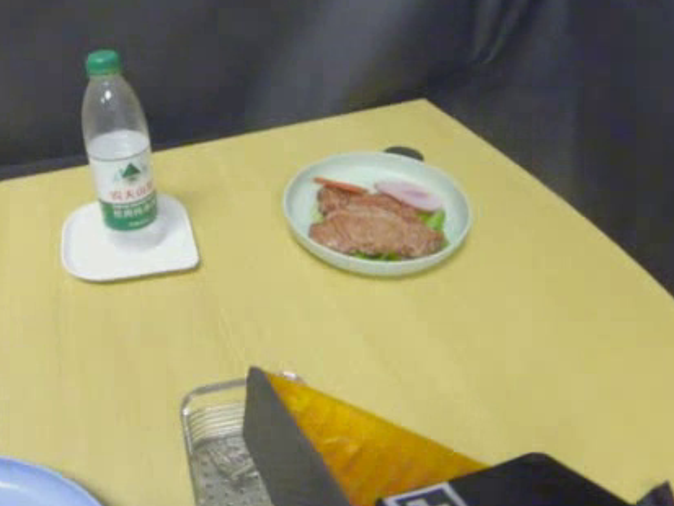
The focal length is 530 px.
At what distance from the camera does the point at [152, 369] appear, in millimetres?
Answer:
Roughly 412 millimetres.
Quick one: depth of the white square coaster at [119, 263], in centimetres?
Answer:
I'd estimate 49.7 centimetres.
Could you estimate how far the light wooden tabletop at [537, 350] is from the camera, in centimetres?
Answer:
It's 46.1 centimetres away.
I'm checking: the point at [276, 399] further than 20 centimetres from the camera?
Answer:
No
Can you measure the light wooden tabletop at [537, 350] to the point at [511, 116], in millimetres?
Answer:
Just about 617 millimetres.
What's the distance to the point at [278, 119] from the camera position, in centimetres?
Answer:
I'd say 78.8 centimetres.
